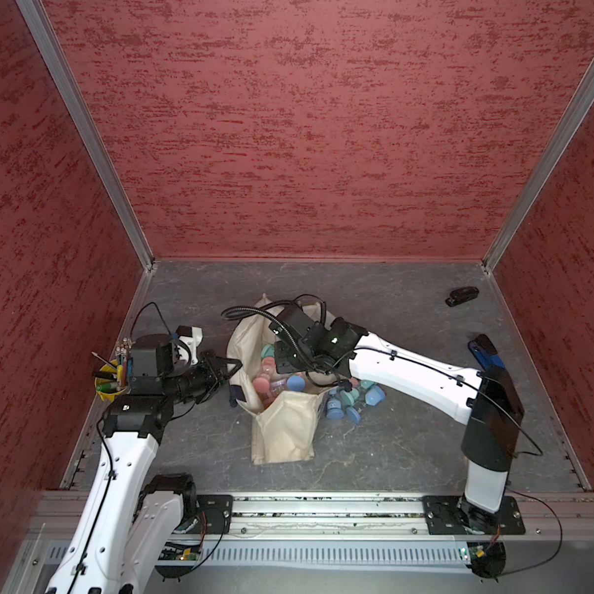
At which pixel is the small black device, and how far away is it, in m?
(458, 296), 1.100 m
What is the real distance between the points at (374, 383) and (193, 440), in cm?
52.7
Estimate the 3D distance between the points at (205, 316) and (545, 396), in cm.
99.4
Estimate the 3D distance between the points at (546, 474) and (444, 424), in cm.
23.5
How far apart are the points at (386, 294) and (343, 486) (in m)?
0.581
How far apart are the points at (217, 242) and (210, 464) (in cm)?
68.8
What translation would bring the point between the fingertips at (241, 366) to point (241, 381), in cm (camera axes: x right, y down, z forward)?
0.2, 2.9, -1.6
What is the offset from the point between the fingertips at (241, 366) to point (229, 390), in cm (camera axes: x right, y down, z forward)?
-1.6, 3.9, -4.9
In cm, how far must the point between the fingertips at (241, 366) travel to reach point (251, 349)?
8.4
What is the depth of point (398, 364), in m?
0.526
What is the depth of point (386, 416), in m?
0.895
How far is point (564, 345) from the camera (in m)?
0.921
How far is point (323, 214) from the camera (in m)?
1.112
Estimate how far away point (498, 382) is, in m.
0.471
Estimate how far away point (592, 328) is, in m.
0.834
